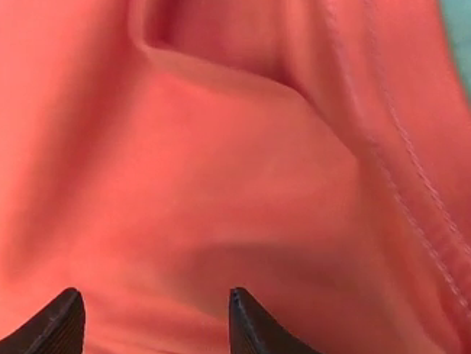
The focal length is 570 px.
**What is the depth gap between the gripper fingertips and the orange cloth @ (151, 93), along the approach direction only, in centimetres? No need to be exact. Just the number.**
6

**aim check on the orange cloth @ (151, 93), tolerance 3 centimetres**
Yep

